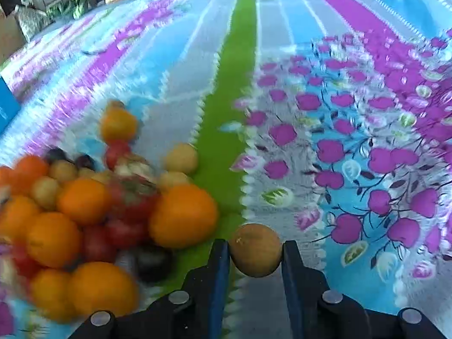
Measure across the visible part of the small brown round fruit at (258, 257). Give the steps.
Physical size ≈ 2.6 cm
Endpoints: (248, 223), (264, 276)
Apparent size = √((264 − 248)² + (276 − 223)²) = 55 px
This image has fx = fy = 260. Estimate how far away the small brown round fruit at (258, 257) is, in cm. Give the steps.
Depth = focal length × physical size ÷ apparent size = 260 × 2.6 ÷ 55 = 12.3 cm
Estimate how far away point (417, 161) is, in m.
0.16
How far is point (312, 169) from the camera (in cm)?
17.3
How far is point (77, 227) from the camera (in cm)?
13.4
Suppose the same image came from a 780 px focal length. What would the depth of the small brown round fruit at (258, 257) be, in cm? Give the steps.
Depth = focal length × physical size ÷ apparent size = 780 × 2.6 ÷ 55 = 36.9 cm
